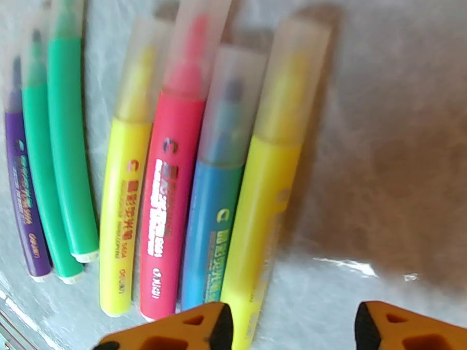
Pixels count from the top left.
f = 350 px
(1) If you trim the photo inward from its left edge, which gets cut off first, the yellow marker at (123, 187) or the purple marker at (20, 172)?
Solution: the purple marker
(2) In a sideways sweep starting at the far left edge of the camera view, does the gripper line up with the yellow marker at (123, 187) before or after its current spot?
Solution: before
(3) After img = np.flipud(img), which side of the blue marker at (209, 223) is the purple marker at (20, 172) on, right or left?
Solution: left
